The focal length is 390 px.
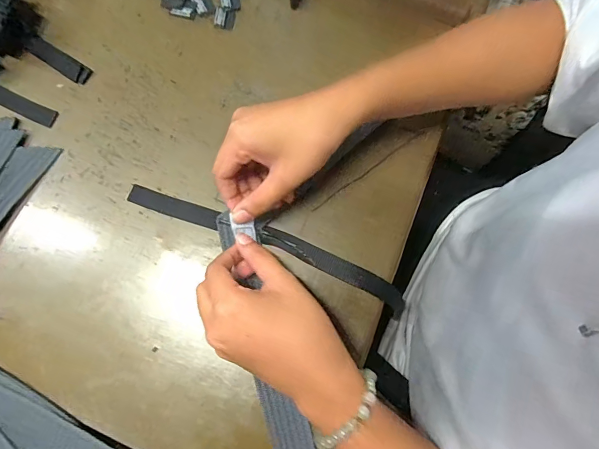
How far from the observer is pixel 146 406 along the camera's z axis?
30.2 cm

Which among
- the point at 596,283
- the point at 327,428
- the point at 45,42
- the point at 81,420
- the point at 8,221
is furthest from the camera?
the point at 45,42

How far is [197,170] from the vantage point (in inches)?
13.75

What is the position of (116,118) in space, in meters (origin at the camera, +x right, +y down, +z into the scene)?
(-0.165, -0.096, 0.360)

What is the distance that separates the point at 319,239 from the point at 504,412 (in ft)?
0.591

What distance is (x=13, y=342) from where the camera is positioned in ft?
1.024

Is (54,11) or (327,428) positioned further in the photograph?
(54,11)

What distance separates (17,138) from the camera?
1.138 ft

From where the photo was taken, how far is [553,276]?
0.757ft

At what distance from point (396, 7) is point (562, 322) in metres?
0.326

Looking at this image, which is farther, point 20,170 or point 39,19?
point 39,19

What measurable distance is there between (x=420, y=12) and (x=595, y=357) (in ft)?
1.115

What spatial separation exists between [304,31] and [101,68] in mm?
196

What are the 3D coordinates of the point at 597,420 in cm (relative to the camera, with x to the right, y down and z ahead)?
(14.2, 9.3, 17.7)

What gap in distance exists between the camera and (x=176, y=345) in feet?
1.026

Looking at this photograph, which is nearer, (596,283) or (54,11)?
(596,283)

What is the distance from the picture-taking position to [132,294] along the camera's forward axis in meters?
0.323

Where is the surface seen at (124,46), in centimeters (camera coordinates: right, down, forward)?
(-16.6, -17.0, 37.9)

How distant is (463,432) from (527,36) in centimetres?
28.7

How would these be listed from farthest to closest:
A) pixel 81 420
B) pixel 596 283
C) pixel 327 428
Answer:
pixel 81 420, pixel 327 428, pixel 596 283

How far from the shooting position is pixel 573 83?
279mm

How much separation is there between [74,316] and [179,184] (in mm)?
134

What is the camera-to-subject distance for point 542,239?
0.244 meters
